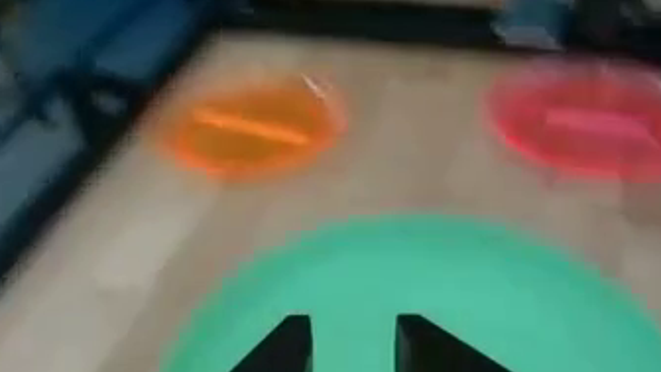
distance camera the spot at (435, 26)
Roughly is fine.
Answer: 61cm.
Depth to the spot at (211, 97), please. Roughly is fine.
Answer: 57cm.
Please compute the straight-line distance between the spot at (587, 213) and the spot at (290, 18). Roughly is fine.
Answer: 35cm.
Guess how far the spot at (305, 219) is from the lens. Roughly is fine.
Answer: 44cm.
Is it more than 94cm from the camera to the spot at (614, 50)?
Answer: No.
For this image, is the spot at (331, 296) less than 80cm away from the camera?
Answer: Yes.
